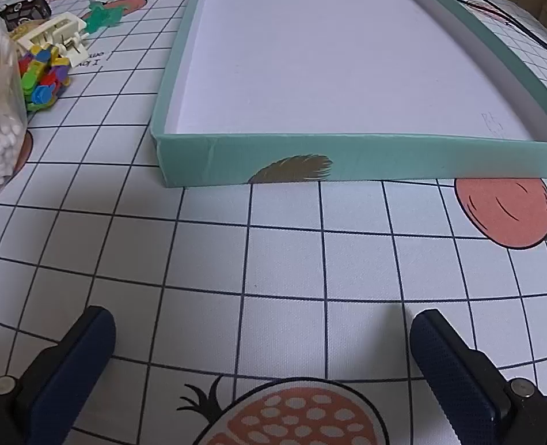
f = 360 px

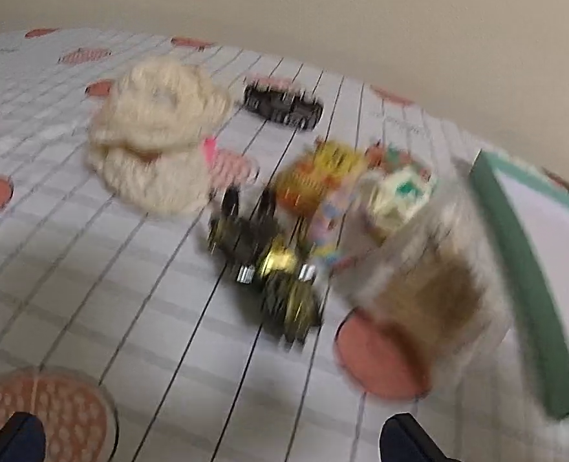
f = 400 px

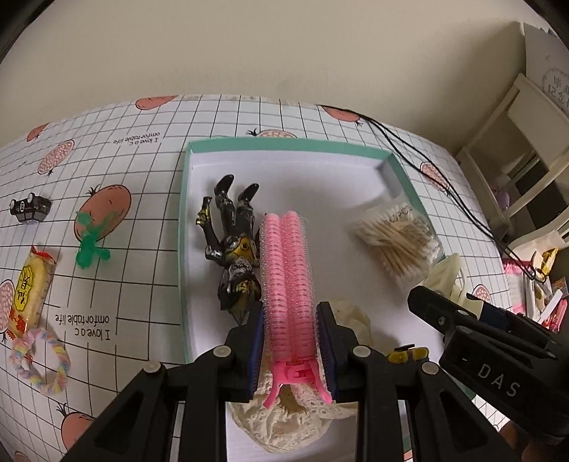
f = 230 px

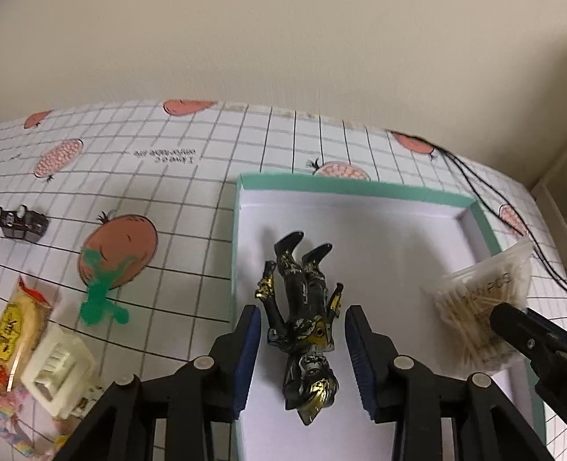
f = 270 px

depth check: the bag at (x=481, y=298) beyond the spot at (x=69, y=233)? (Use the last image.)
no
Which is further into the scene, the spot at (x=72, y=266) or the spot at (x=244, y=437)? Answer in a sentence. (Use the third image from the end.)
That would be the spot at (x=72, y=266).
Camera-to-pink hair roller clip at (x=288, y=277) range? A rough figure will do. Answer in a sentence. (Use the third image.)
That's 0.12 meters.
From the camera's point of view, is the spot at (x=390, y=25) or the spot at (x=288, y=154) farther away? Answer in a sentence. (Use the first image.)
The spot at (x=390, y=25) is further away.
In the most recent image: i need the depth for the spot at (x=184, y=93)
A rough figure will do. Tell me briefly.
Depth: 0.32 meters.
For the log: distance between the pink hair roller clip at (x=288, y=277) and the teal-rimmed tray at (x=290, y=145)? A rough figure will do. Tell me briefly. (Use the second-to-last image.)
Looks like 0.15 meters.
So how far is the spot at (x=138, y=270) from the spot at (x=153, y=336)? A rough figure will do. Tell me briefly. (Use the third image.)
Roughly 0.05 meters in a straight line.
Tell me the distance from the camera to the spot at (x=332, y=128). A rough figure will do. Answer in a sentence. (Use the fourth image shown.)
Its depth is about 0.30 meters.
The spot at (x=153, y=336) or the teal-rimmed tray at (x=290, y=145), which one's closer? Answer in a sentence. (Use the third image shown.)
It's the spot at (x=153, y=336).
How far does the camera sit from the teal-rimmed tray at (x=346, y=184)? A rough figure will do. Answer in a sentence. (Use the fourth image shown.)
The teal-rimmed tray at (x=346, y=184) sits about 0.21 meters away.
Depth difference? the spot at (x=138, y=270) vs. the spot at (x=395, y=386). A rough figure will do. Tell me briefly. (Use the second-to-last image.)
0.10 meters farther.
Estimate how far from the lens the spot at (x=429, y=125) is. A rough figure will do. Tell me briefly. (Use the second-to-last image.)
Maybe 0.39 meters.
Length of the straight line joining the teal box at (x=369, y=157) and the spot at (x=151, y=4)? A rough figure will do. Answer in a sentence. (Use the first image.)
It comes to 0.28 meters.
